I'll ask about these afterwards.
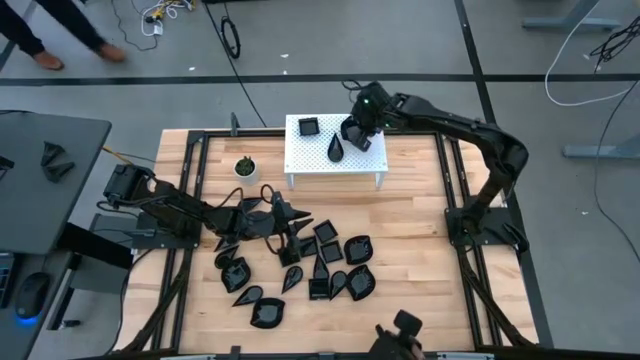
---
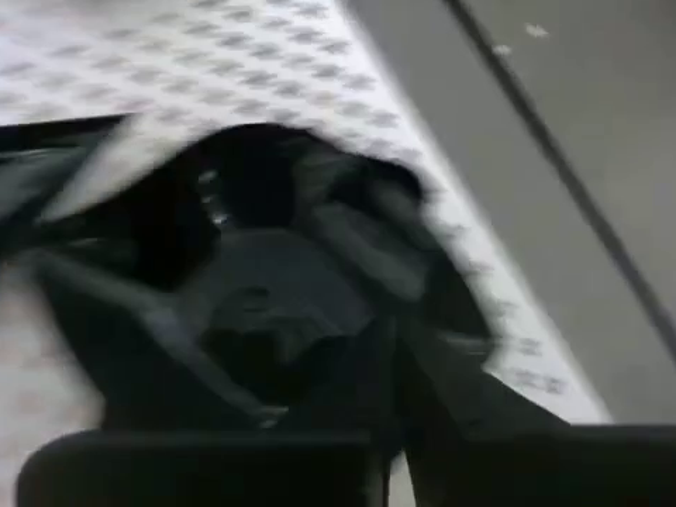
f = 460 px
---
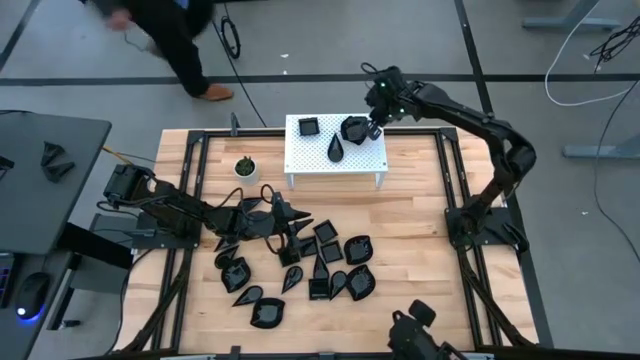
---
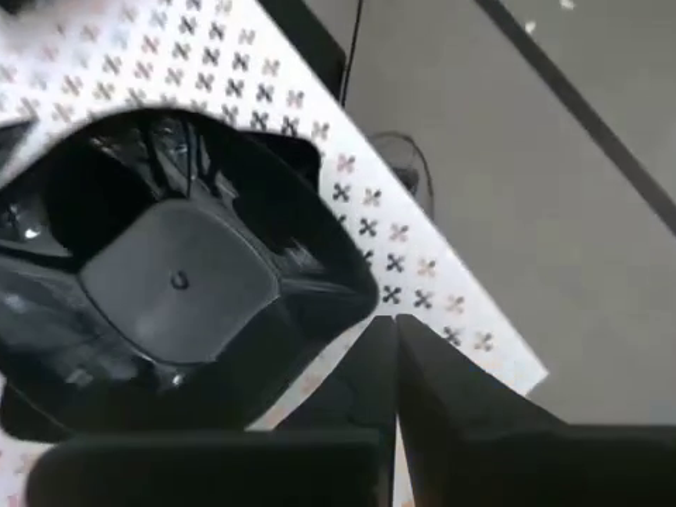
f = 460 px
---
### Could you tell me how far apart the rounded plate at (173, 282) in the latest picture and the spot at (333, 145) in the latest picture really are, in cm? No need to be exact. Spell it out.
Seven centimetres.

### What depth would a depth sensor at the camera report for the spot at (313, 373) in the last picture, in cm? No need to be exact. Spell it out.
Fifteen centimetres.

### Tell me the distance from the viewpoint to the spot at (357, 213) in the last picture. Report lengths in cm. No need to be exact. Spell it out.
Seventeen centimetres.

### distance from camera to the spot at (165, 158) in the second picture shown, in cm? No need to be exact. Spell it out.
Thirteen centimetres.

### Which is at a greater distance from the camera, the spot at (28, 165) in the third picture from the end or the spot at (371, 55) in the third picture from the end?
The spot at (371, 55) in the third picture from the end.

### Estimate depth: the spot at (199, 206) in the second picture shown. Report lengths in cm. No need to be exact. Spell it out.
Thirteen centimetres.

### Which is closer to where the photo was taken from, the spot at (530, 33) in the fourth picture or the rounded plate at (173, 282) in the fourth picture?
The rounded plate at (173, 282) in the fourth picture.

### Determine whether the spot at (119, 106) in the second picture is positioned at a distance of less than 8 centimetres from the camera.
No.

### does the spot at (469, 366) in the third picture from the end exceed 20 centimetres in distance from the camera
No.

